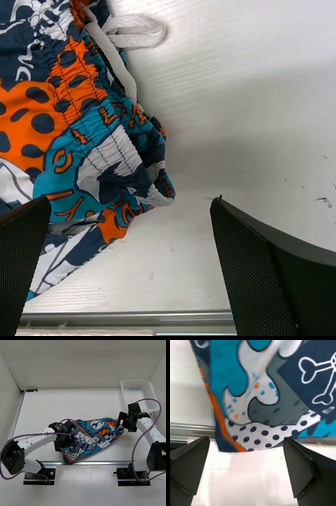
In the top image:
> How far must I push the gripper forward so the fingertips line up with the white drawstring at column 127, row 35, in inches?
around 4.2in
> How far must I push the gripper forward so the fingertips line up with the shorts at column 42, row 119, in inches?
around 1.9in
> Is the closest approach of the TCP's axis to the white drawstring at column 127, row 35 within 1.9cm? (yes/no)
no
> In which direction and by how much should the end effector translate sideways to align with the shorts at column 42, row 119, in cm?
5.3cm to the left
